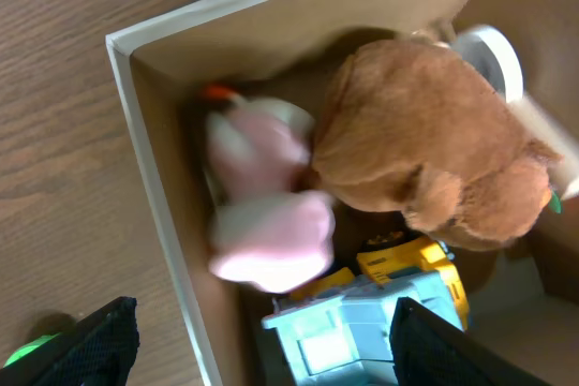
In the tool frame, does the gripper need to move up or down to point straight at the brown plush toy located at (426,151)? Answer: up
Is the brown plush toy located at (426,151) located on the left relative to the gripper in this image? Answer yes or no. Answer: no
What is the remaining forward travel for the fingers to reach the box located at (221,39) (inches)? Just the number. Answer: 3.9
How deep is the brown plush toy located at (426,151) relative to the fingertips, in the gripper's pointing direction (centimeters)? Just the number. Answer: 6.0
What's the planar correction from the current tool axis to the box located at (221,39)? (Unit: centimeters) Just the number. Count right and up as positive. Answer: [-1.6, 6.6]
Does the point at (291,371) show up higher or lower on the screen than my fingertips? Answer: lower
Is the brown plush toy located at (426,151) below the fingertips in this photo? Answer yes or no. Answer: no
